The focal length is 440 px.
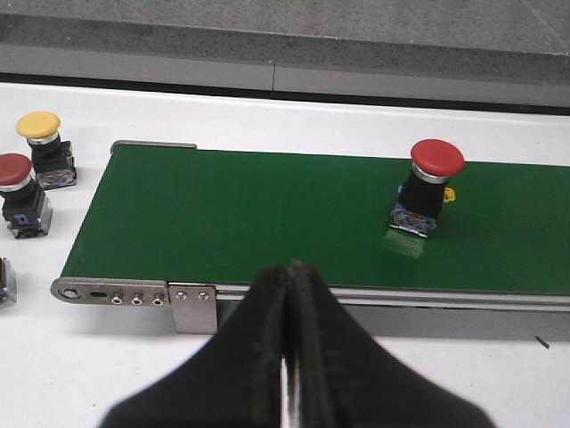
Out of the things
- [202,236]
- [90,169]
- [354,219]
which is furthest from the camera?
[90,169]

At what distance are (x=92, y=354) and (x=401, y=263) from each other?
0.250 metres

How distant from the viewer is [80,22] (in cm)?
52.8

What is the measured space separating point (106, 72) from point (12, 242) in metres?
0.271

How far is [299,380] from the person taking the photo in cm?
8.2

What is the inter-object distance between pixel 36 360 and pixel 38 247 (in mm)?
112

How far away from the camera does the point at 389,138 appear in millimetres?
566

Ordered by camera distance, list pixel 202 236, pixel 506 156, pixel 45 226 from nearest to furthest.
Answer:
pixel 202 236 < pixel 45 226 < pixel 506 156

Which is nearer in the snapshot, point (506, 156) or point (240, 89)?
point (506, 156)

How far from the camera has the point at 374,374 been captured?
66 mm

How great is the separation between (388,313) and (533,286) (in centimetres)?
11.6

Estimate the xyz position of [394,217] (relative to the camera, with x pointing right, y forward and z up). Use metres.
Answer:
(0.089, 0.360, -0.019)

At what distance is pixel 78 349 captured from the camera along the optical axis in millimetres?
344

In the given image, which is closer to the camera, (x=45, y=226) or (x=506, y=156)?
(x=45, y=226)

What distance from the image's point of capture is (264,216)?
0.364 meters

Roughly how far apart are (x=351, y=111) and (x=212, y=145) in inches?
7.97

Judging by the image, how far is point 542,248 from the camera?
0.358 metres

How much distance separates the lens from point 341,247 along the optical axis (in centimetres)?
34.6

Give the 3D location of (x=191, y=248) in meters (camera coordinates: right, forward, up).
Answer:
(-0.072, 0.335, -0.041)

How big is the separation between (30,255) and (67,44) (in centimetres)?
28.9

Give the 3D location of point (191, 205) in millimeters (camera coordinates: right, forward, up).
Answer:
(-80, 367, -10)

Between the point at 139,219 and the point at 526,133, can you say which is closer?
the point at 139,219

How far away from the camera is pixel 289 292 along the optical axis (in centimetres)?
10.4
